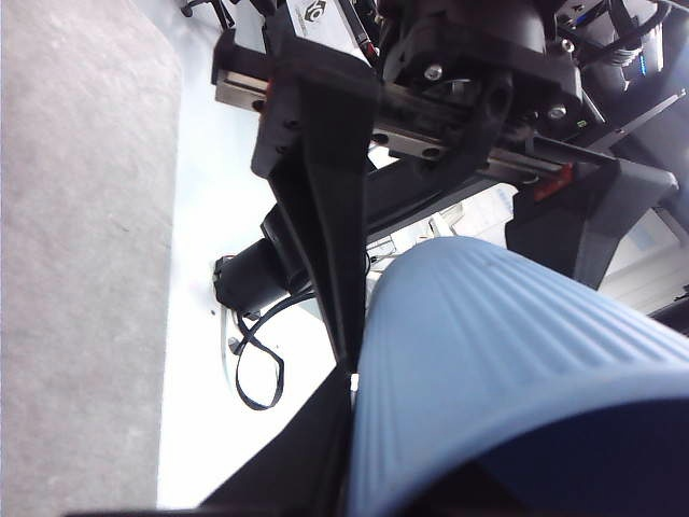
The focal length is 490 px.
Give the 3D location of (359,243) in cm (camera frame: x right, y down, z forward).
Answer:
(0.0, -0.5, 15.9)

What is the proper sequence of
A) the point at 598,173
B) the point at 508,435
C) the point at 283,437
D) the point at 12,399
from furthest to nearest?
the point at 12,399 → the point at 598,173 → the point at 283,437 → the point at 508,435

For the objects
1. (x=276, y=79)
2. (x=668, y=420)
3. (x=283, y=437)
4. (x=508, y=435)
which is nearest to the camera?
(x=508, y=435)

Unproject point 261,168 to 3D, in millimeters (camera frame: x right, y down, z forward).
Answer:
(-37, -34, 184)

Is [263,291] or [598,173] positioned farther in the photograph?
[263,291]

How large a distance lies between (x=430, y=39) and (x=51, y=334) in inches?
11.34

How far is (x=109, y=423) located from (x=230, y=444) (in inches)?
4.65

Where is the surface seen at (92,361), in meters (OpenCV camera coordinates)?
(-0.177, 0.069, 0.326)

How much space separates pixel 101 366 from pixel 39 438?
6.5cm

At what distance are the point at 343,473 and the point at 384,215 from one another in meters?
0.360

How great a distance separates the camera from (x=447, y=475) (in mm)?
70

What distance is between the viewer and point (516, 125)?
195mm

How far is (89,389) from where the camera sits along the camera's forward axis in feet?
1.029

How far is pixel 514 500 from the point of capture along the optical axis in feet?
0.221

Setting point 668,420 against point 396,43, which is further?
point 396,43

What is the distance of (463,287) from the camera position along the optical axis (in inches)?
4.15

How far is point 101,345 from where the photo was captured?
33.9 centimetres

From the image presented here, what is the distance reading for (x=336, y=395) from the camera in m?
0.104

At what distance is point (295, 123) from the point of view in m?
0.163

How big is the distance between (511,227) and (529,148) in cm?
4.5

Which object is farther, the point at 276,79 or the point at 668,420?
the point at 276,79

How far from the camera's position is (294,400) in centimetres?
51.6

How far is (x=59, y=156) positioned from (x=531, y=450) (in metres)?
0.418
